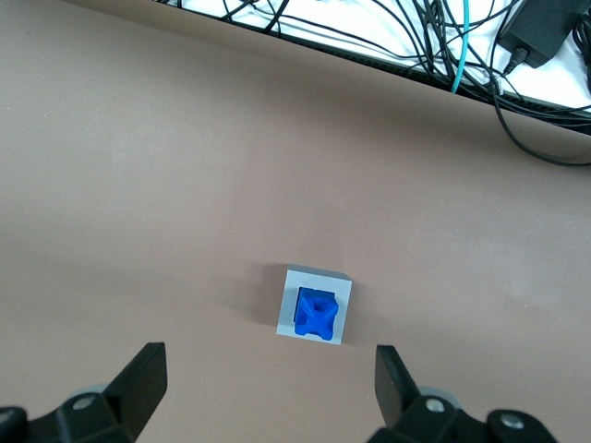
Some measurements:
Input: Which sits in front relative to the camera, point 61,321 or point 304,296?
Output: Looks like point 304,296.
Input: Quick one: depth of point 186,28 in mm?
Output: I'd estimate 566 millimeters.
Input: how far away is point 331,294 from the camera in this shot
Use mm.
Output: I'd say 474 millimeters.
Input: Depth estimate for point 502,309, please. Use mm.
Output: Looks like 575 millimeters.
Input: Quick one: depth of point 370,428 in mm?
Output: 569 millimeters from the camera.
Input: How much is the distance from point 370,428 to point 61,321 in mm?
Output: They're about 523 millimeters apart.
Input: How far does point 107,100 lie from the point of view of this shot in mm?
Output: Somewhere near 563 millimeters.
